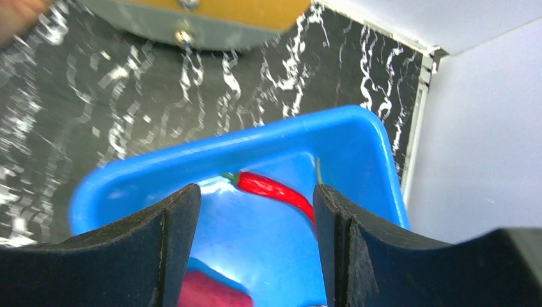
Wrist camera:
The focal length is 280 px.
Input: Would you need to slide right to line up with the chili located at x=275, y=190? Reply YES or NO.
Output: YES.
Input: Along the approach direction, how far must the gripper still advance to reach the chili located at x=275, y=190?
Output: Around 11.4 centimeters forward.
